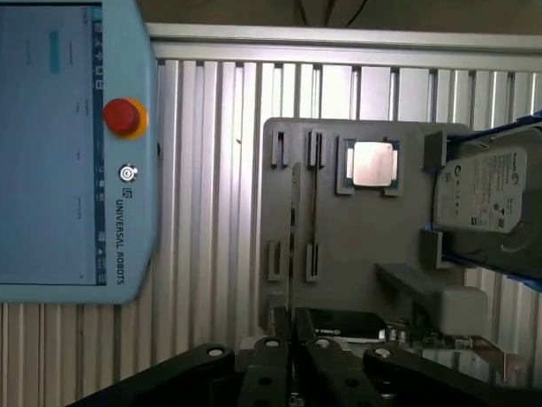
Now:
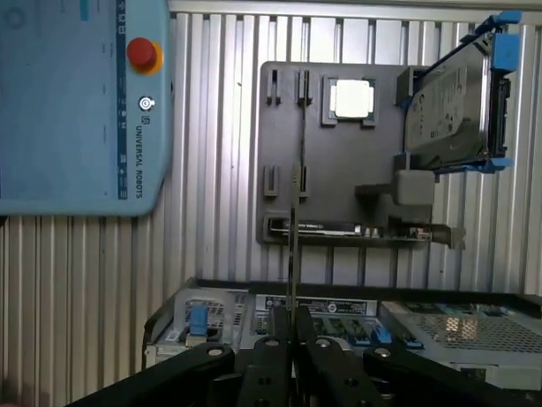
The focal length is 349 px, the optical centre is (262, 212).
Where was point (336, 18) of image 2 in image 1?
[353, 66]
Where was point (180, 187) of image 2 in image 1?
[170, 263]
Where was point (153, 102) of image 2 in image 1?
[136, 171]
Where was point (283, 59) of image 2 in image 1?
[291, 113]
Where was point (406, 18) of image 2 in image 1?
[434, 65]
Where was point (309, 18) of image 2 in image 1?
[321, 65]
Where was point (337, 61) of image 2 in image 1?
[354, 115]
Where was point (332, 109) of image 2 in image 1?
[348, 176]
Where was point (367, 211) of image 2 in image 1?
[388, 293]
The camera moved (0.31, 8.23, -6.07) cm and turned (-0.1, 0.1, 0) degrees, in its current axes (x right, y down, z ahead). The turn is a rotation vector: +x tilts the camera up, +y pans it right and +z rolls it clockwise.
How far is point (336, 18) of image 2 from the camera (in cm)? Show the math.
In image 1: (353, 66)
Lens distortion: small
Corrected for the turn = (353, 66) rotated by (0.1, -0.1, 0) degrees = (352, 65)
Parallax in y = 65 − 18 = 47 px
Pixels from centre = 65 − 212 = -147 px
Depth = (focal length × move down − pixels from centre × move ahead) / parallax = (349 × 8.23 − (-147) × (-6.07)) / 47 = (2872.27 − 892.29) / 47 = 1979.98 / 47 = 42.1 cm
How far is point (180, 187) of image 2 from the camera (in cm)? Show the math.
In image 1: (170, 263)
Lens distortion: small
Corrected for the turn = (170, 263) rotated by (0.1, -0.1, 0) degrees = (169, 262)
Parallax in y = 262 − 187 = 75 px
Pixels from centre = 262 − 212 = 50 px
Depth = (focal length × move down − pixels from centre × move ahead) / parallax = (349 × 8.23 − 50 × (-6.07)) / 75 = (2872.27 − (-303.5)) / 75 = 3175.77 / 75 = 42.3 cm
